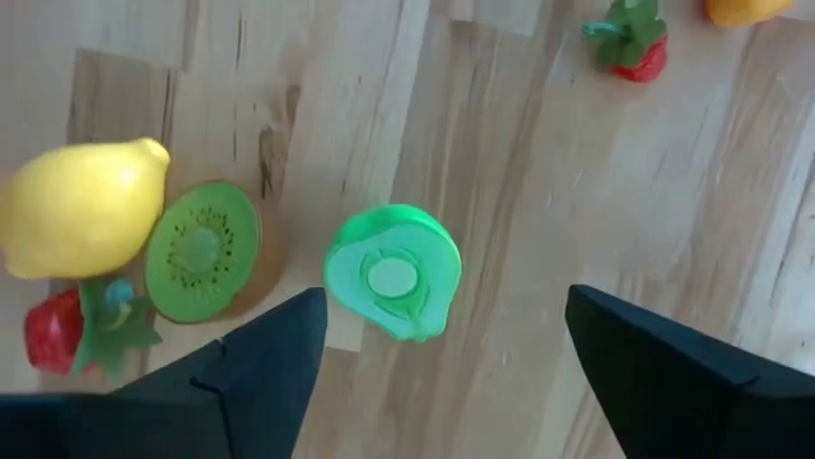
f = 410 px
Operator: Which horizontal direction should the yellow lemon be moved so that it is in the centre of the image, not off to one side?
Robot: Right
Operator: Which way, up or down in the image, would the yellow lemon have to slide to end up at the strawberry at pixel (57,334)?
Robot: Down
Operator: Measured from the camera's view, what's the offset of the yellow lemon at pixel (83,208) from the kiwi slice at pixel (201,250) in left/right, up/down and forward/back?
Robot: Left by 1.3 in, then up by 0.5 in, then back by 0.3 in
